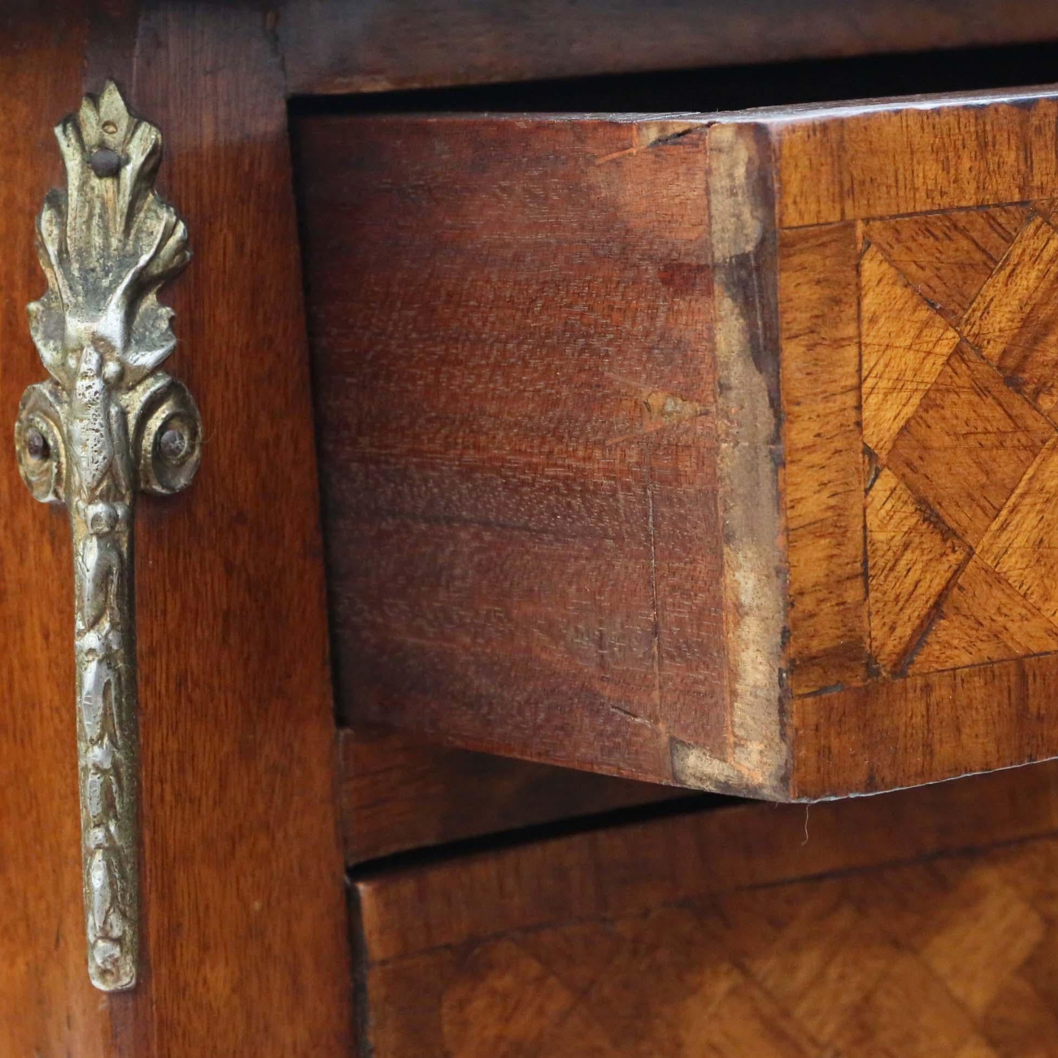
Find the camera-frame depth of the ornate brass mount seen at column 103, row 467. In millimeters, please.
Approximately 492 millimeters.
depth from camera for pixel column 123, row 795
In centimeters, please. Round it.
Around 50 centimeters.
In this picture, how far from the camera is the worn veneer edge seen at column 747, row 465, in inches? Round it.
Estimated at 18 inches.
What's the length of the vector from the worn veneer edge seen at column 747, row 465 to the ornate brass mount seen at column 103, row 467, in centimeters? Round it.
~12 centimeters
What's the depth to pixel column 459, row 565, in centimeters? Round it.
The depth is 52 centimeters.
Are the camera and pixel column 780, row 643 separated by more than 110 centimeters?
No.
